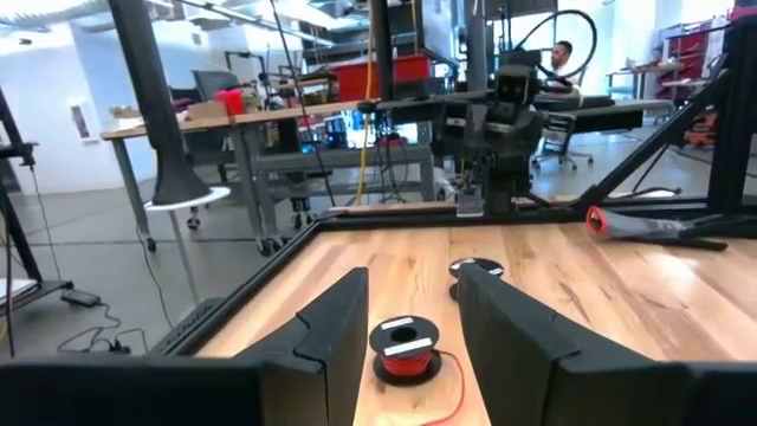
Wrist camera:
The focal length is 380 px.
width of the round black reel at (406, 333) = 51mm.
